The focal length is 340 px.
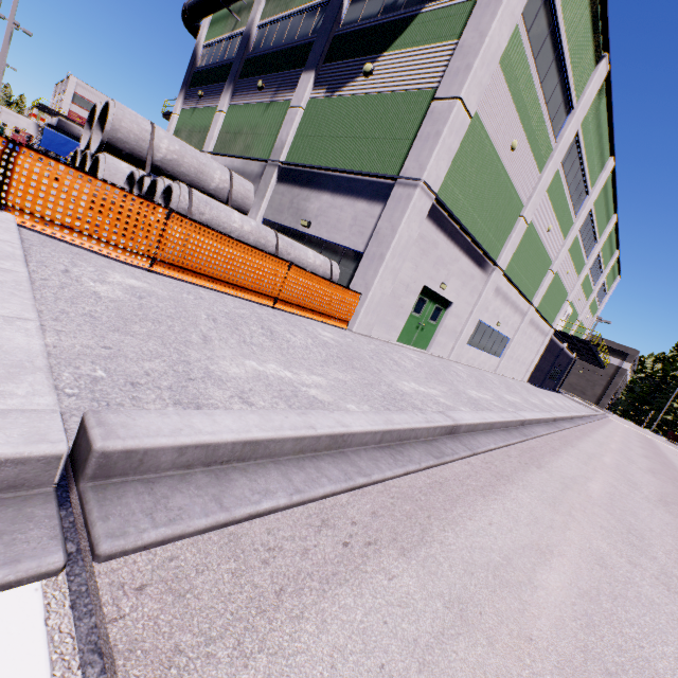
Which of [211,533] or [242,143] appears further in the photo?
[242,143]

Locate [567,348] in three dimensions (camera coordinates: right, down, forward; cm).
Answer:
(2456, 97, 3647)

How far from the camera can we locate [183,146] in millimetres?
12727

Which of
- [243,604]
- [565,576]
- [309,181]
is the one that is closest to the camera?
[243,604]

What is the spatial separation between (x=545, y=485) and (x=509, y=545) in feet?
8.35

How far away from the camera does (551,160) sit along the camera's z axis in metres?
15.5

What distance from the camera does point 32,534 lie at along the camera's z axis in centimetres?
133

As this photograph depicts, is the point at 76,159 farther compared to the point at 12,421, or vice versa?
the point at 76,159

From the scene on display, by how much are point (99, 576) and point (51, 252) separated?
5.30 meters

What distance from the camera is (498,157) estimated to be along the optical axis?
12.8 meters

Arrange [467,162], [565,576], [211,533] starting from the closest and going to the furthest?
[211,533], [565,576], [467,162]

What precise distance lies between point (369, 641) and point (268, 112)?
67.2 ft

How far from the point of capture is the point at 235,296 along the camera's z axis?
8133 mm

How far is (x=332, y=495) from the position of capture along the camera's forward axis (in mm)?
2500

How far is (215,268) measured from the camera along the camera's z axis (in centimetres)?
798

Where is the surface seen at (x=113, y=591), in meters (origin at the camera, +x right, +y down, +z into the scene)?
(-0.88, 0.99, 1.33)

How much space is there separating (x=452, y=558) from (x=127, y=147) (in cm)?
1440

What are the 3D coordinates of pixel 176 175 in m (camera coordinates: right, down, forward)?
(-6.07, -6.11, 12.66)

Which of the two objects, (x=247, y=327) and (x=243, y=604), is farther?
(x=247, y=327)

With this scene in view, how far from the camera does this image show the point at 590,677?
6.39ft

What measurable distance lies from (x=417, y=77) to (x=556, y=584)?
1372 centimetres

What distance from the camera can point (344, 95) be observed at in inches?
533

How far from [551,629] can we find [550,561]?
0.93 meters
